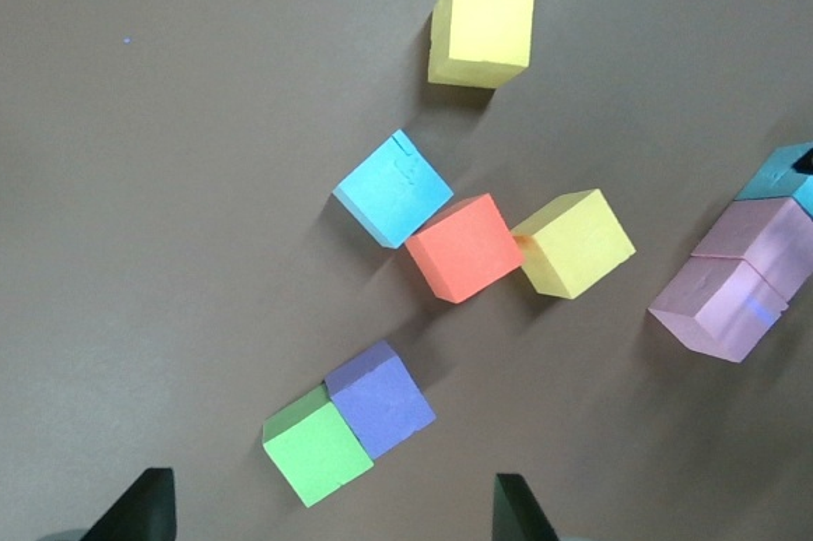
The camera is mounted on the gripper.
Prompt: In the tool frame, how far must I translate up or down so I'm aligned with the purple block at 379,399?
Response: 1.3in down

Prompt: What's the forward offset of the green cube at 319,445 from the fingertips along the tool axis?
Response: 9.0in

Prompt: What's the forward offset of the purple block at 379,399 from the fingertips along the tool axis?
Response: 9.2in

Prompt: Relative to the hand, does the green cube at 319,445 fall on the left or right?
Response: left

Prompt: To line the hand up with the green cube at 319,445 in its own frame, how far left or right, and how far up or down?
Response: 1.0in left, 2.6in down

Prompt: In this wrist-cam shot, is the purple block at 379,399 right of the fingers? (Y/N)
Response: Y

